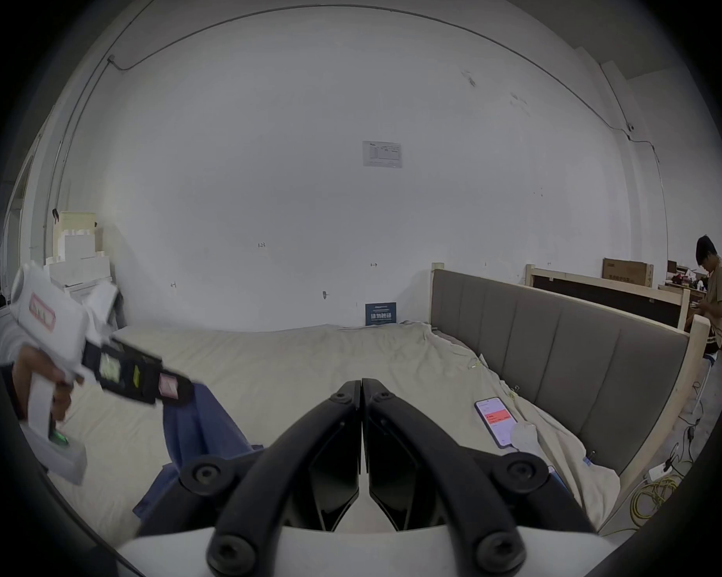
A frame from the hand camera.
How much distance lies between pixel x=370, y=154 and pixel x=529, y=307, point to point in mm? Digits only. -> 1084
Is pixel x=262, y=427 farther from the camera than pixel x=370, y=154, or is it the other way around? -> pixel x=370, y=154
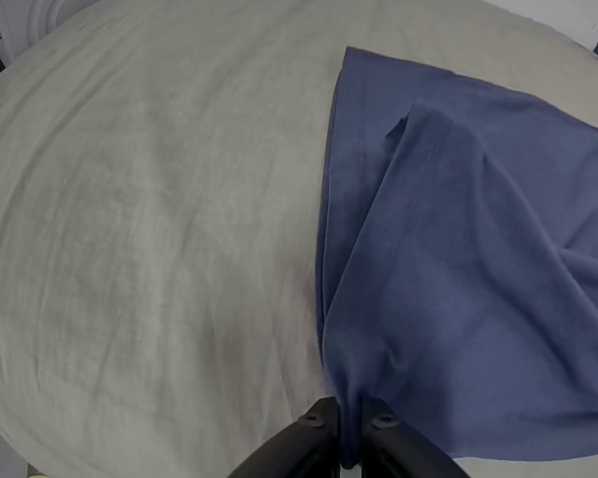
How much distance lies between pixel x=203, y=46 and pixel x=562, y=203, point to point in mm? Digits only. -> 352
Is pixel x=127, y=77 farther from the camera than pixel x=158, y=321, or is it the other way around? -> pixel x=127, y=77
